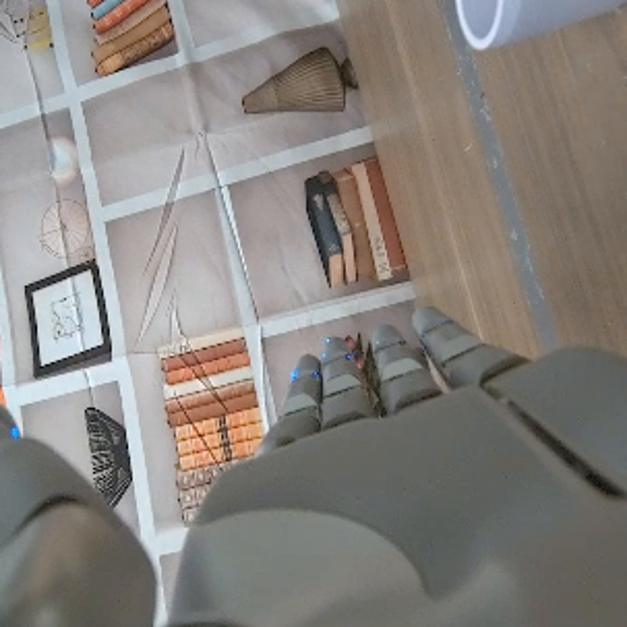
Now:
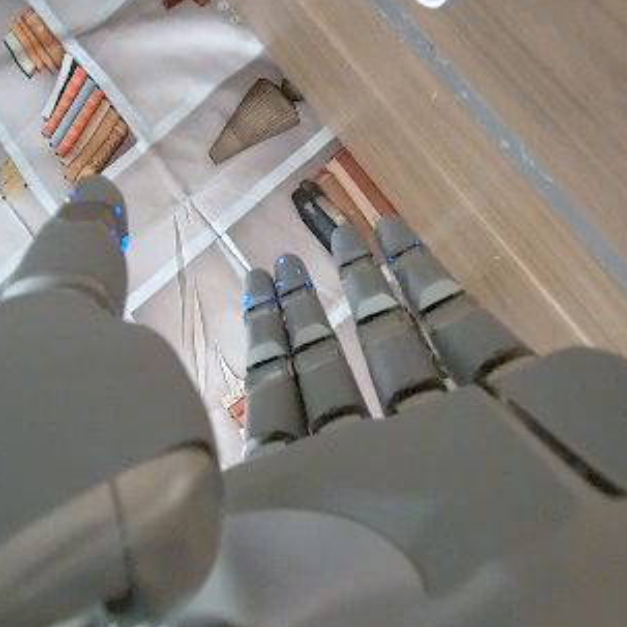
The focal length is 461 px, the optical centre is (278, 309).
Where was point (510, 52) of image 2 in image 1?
[552, 141]
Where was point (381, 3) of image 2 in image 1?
[452, 22]
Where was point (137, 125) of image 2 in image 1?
[184, 36]
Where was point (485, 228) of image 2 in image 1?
[469, 308]
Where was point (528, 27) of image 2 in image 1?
[579, 123]
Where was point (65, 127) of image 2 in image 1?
[112, 4]
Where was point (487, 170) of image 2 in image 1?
[490, 252]
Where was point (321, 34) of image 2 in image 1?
[390, 28]
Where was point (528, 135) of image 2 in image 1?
[539, 239]
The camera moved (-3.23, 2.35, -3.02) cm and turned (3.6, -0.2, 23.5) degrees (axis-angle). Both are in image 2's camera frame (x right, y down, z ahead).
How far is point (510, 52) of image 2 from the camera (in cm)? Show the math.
Same point in image 1: (552, 141)
Lens distortion: small, but non-square pixels can throw off triangulation
Depth by eye ~ 23.1 cm
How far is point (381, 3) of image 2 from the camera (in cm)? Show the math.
Same point in image 1: (452, 22)
Lens distortion: small, but non-square pixels can throw off triangulation
Depth by eye ~ 30.1 cm
